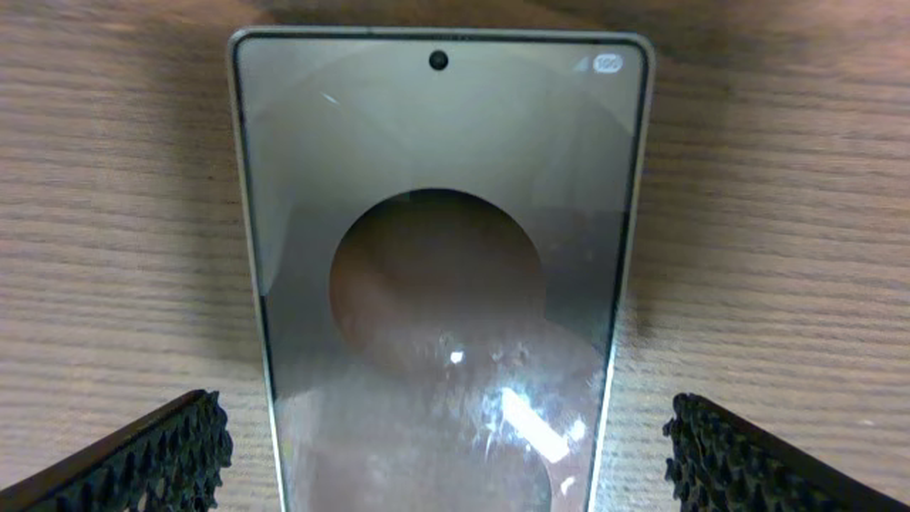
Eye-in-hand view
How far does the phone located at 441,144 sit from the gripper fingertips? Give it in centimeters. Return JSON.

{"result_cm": 6}

